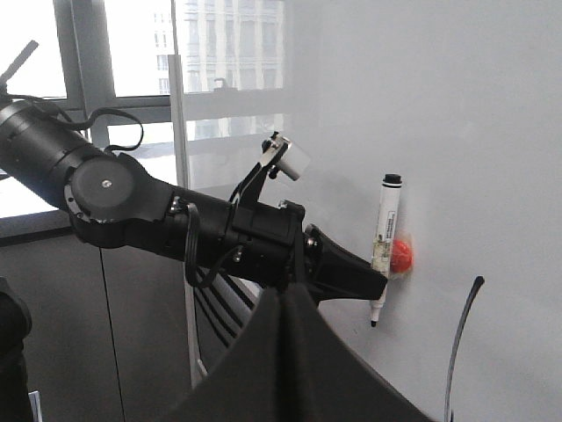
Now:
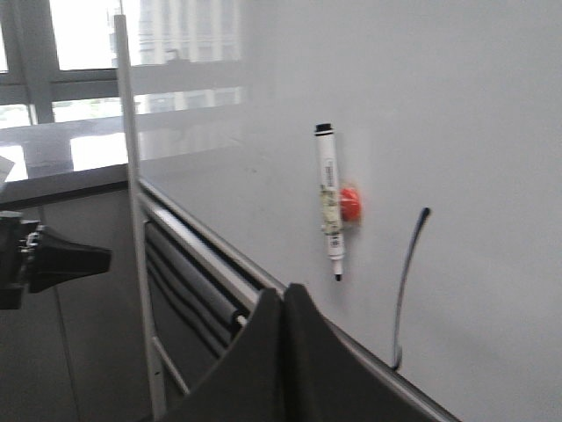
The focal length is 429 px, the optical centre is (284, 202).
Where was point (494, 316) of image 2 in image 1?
[551, 388]
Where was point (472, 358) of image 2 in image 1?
out of view
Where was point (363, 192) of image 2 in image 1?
[415, 246]
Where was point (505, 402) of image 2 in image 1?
out of view
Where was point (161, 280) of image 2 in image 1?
[206, 304]
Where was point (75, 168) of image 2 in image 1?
hidden
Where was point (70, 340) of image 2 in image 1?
[119, 358]
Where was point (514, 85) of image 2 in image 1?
out of view
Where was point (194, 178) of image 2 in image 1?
hidden
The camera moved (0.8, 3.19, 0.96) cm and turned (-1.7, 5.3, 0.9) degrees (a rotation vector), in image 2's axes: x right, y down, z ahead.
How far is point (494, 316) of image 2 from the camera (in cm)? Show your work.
In image 1: (551, 388)
Lens distortion: small
Corrected for the turn = (551, 388) rotated by (1.7, -5.3, -0.9) degrees = (499, 361)
Parallax in y = 361 - 316 = 45 px
Pixels from centre = 361 - 202 = 159 px
Depth = (focal length * move down - pixels from centre * move ahead) / parallax = (429 * 3.19 - 159 * 0.96) / 45 = (1368.51 - 152.64) / 45 = 1215.87 / 45 = 27.0 cm
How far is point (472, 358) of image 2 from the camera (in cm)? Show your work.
In image 1: out of view, so can't triangulate
Depth by eye ≈ 29.7 cm
